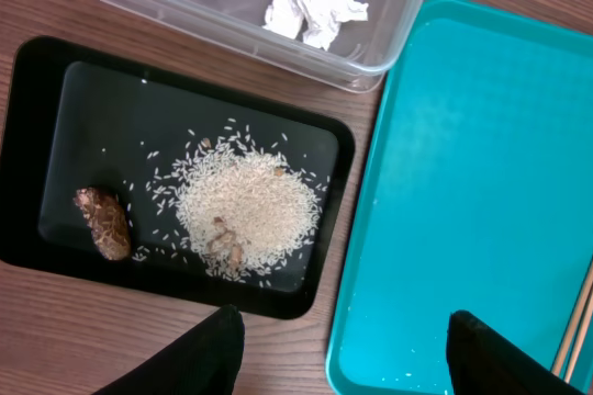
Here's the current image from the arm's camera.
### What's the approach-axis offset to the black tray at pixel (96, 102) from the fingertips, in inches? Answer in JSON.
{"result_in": 9.6}

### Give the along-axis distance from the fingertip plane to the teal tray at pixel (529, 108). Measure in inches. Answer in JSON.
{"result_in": 11.6}

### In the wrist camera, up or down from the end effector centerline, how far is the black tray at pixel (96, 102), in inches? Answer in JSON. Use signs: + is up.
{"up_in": 0.4}

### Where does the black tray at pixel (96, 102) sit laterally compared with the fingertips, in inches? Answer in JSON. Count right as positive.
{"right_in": -8.7}

